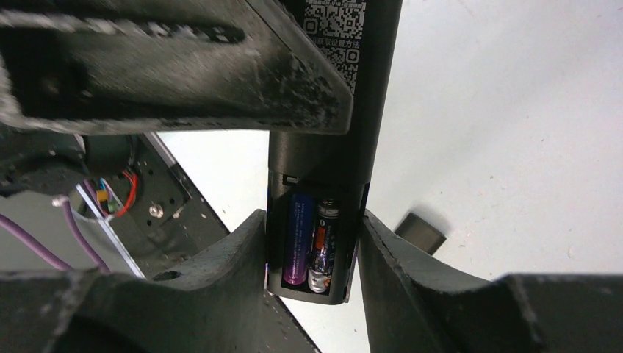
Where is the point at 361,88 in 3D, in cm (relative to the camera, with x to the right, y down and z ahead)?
(1.6, -3.0, 10.5)

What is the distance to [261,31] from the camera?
0.246 feet

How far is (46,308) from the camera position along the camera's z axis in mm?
32

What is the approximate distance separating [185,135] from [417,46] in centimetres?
25.1

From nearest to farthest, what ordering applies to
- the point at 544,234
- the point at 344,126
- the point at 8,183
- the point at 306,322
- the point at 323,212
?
the point at 344,126 → the point at 323,212 → the point at 8,183 → the point at 544,234 → the point at 306,322

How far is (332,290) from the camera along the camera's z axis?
132 millimetres

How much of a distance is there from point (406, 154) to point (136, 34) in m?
0.254

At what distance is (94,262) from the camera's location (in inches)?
15.02

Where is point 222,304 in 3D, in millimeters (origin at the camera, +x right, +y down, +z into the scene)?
(-21, 28, 70)

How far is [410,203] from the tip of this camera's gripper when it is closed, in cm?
17.0

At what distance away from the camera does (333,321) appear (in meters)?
0.320

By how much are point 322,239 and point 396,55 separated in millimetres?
223

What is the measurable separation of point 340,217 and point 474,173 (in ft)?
0.679

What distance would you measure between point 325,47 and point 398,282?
0.074 metres

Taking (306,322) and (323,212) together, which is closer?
(323,212)

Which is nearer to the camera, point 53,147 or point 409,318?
point 409,318

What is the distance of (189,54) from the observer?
0.246ft

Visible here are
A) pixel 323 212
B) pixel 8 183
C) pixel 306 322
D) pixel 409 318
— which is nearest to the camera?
pixel 409 318

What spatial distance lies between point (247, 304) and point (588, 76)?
31.4 centimetres

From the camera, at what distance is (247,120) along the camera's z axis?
0.275 feet

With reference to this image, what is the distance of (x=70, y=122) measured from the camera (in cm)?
7.3

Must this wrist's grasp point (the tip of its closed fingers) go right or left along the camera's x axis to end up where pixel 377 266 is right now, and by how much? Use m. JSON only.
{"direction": "right", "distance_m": 0.020}

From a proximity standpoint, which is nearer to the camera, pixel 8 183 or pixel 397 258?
pixel 397 258

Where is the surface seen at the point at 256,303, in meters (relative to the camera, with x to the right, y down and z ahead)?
(-0.020, 0.044, 0.110)

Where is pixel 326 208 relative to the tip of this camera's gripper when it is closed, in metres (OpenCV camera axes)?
(0.005, -0.006, -0.030)

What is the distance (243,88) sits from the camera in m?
0.080

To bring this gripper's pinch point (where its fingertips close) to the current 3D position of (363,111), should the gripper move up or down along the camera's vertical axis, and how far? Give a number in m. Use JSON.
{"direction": "up", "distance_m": 0.040}
